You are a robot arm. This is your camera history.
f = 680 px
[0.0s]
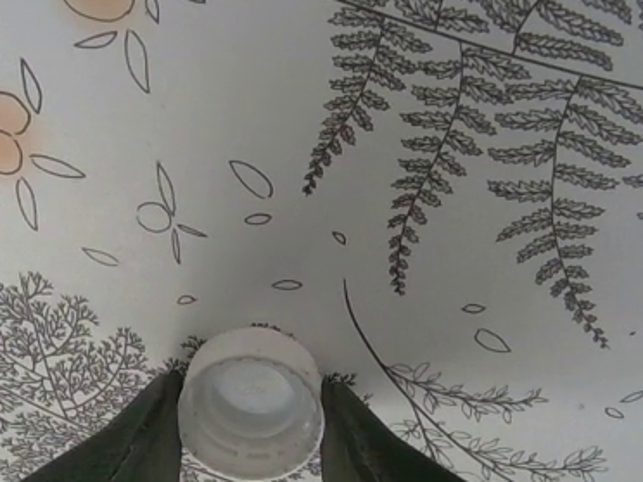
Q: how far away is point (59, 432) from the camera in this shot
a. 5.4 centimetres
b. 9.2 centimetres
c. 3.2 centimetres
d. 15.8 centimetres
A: d.
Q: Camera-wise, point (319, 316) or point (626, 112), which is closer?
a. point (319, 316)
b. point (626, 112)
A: b.
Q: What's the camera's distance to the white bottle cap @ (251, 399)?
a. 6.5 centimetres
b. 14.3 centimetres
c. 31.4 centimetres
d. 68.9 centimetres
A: b.
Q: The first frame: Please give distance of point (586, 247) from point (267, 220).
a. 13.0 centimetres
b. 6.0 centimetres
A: b.
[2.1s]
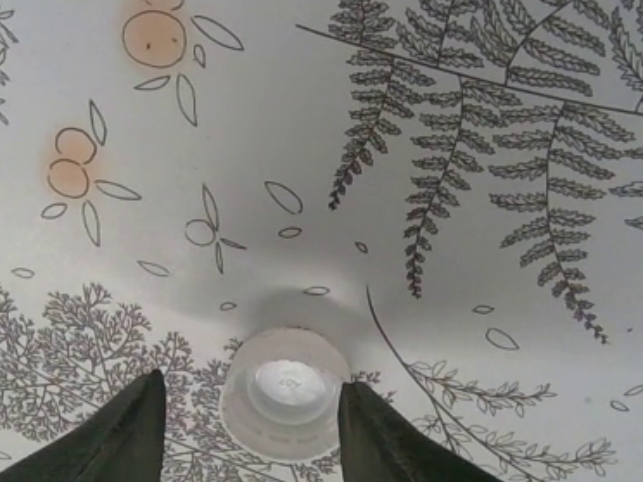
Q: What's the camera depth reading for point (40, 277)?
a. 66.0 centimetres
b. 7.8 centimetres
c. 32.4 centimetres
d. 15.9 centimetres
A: d.
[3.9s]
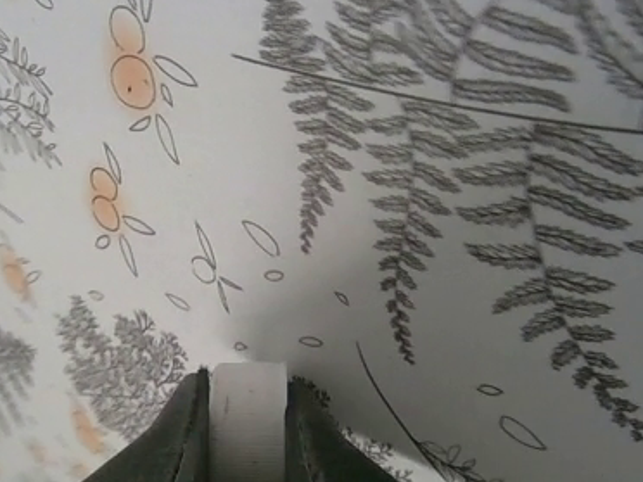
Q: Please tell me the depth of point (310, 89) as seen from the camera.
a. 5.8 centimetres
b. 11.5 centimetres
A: b.
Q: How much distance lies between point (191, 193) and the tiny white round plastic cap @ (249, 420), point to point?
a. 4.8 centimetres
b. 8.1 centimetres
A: a.
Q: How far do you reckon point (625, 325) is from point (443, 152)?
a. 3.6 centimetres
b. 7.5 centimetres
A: a.
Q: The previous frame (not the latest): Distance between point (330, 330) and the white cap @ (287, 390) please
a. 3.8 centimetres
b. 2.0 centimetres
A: b.
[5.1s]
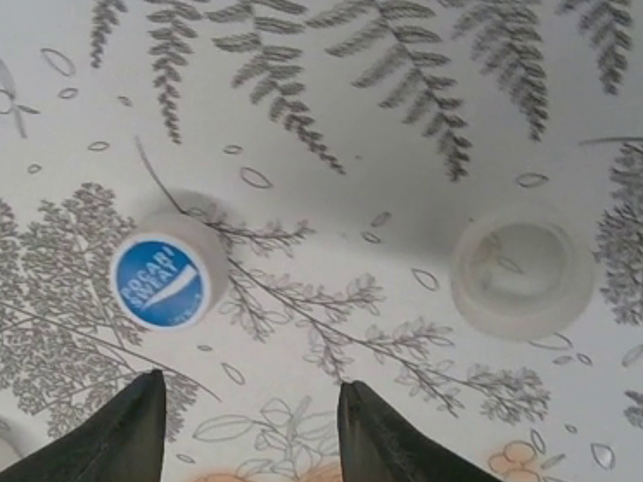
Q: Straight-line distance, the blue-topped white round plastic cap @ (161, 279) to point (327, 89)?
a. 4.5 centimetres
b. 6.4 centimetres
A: b.
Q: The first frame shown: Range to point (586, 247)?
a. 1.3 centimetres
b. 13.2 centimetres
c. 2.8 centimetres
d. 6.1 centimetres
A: b.
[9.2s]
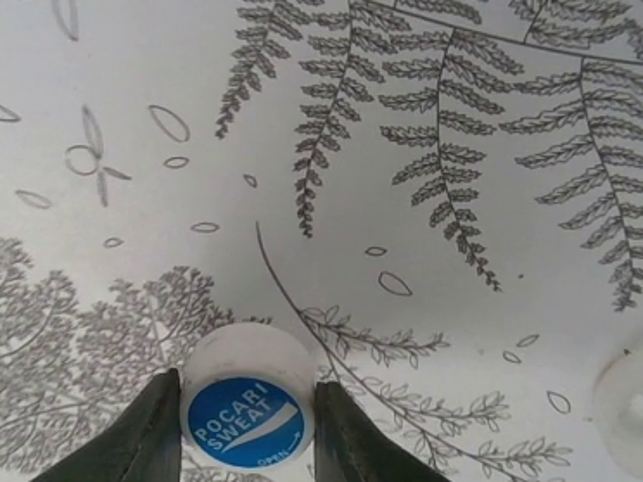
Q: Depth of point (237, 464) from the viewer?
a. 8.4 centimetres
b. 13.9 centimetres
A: b.
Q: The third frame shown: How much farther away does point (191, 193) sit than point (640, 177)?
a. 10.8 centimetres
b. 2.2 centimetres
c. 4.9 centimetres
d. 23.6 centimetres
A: c.
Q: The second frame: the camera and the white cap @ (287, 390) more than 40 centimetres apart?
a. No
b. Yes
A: a.
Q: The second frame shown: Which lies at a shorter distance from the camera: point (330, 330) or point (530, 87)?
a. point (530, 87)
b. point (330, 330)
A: a.
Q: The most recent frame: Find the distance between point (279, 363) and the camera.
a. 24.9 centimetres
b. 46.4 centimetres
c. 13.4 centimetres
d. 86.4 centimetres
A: c.
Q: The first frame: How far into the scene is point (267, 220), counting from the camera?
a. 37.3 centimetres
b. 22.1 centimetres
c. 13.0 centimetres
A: c.
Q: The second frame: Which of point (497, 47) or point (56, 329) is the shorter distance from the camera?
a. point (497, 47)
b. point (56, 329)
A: a.
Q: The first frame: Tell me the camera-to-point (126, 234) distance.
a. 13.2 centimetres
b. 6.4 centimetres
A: a.
